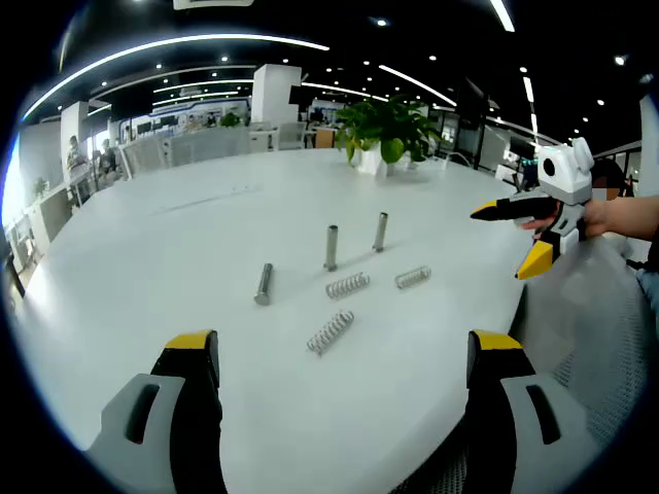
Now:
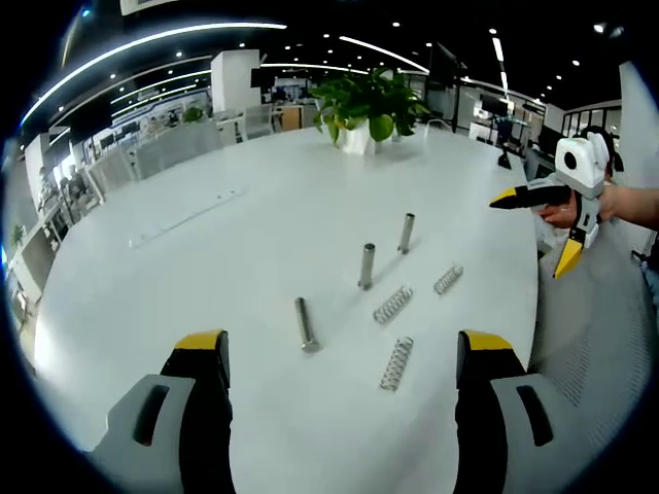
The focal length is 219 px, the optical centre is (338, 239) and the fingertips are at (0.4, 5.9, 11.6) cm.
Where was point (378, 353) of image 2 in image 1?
[319, 319]
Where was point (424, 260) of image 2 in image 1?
[395, 259]
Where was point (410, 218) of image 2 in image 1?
[384, 217]
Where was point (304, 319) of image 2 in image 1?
[266, 278]
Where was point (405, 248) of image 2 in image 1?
[379, 247]
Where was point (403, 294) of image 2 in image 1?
[360, 279]
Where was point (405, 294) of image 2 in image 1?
[362, 279]
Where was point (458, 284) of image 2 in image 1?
[423, 284]
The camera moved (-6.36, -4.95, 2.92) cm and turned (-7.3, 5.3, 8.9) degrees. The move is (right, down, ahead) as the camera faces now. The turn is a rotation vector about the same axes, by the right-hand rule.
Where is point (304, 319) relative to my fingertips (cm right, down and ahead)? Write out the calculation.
Match in image 1: (266, 278)
Lens distortion: small
With the camera's turn undone = (266, 278) rotated by (7.3, -5.3, -8.9) degrees = (249, 263)
Disparity in y = 263 − 319 = -56 px
Pixels from centre = 263 − 239 = 24 px
Depth = (focal length × move down − pixels from centre × move ahead) / disparity = (219 × (-4.95) − 24 × 2.92) / (-56) = (-1084.05 − 70.08) / (-56) = -1154.13 / (-56) = 20.6 cm
Right of the camera ≈ -3.3 cm
Down from the camera ≈ 8.0 cm
From the fingertips = (right, down, depth) − fingertips = (-3.3, 8.0, 20.6) − (0.4, 5.9, 11.6) = (-3.7, 2.1, 9.0) cm
Is that point where the fingertips would close? no
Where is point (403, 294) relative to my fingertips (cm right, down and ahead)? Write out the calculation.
Match in image 1: (360, 279)
Lens distortion: small
With the camera's turn undone = (360, 279) rotated by (7.3, -5.3, -8.9) degrees = (343, 248)
Disparity in x = 343 − 403 = -60 px
Pixels from centre = 343 − 338 = 5 px
Depth = (focal length × move right − pixels from centre × move ahead) / disparity = (219 × (-6.36) − 5 × 2.92) / (-60) = (-1392.84 − 14.6) / (-60) = -1407.44 / (-60) = 23.5 cm
Right of the camera ≈ 7.4 cm
Down from the camera ≈ 6.3 cm
From the fingertips = (right, down, depth) − fingertips = (7.4, 6.3, 23.5) − (0.4, 5.9, 11.6) = (7.0, 0.4, 11.9) cm
Is that point where the fingertips would close? no
